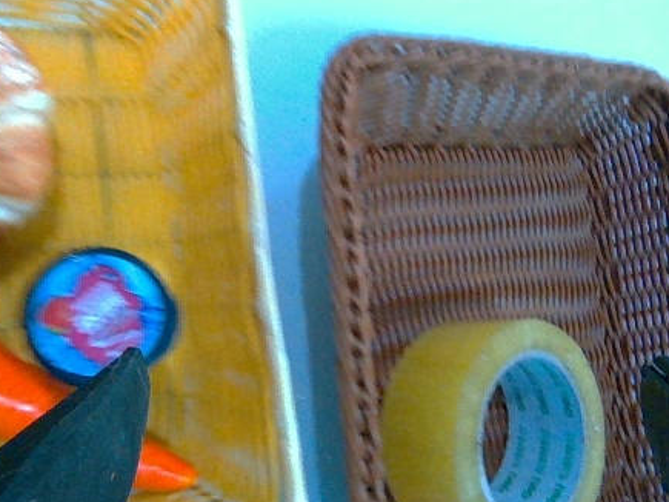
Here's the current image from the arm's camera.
Query: Could you tell me how far apart the basket @ (503,68) and the point at (491,160) really are?
Result: Just about 6.6 cm.
Query: Please report the distance between the lens and the basket @ (503,68).
Result: Roughly 32.4 cm.
Query: Depth of the point at (609,373) from the viewer?
Result: Its depth is about 39.0 cm.
Query: Could you estimate how far the tape @ (495,438) is from the camera?
Result: Close to 34.6 cm.
Query: Is the gap between the camera and the point at (491,160) smaller than 29 cm? True or false?
Result: false
